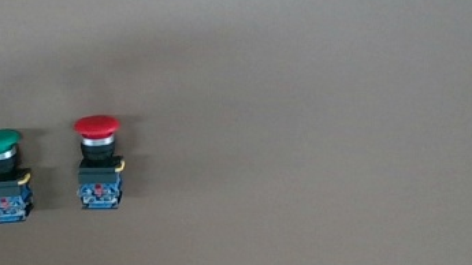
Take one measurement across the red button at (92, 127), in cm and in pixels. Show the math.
Physical size ≈ 3.7 cm
Edge pixels: (74, 127), (118, 127)
Apparent size = 118 - 74 = 44 px
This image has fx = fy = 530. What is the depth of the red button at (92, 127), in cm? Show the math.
Distance = focal length · physical size / apparent size = 530 · 3.7 / 44 = 44.6 cm
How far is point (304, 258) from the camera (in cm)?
51.5
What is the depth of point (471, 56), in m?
0.461
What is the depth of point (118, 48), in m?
0.454
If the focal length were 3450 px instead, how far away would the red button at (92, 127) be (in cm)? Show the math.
Distance = focal length · physical size / apparent size = 3450 · 3.7 / 44 = 290.1 cm
